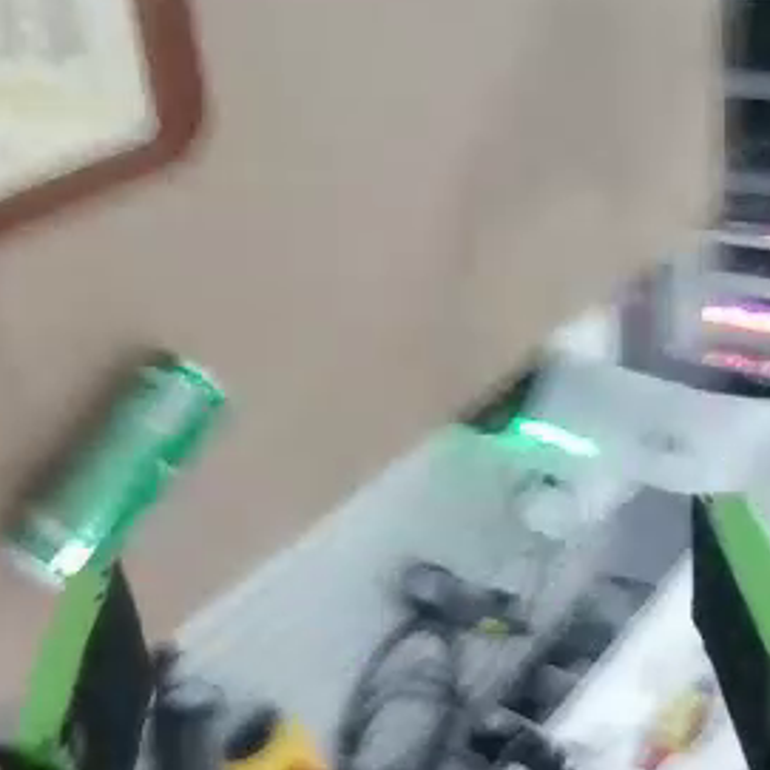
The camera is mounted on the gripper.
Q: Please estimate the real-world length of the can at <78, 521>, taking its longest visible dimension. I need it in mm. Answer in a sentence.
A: The estimated length of the can at <78, 521> is 147 millimetres.
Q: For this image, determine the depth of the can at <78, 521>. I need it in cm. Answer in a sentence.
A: Along the camera's viewing axis, the can at <78, 521> is 51.2 centimetres out.
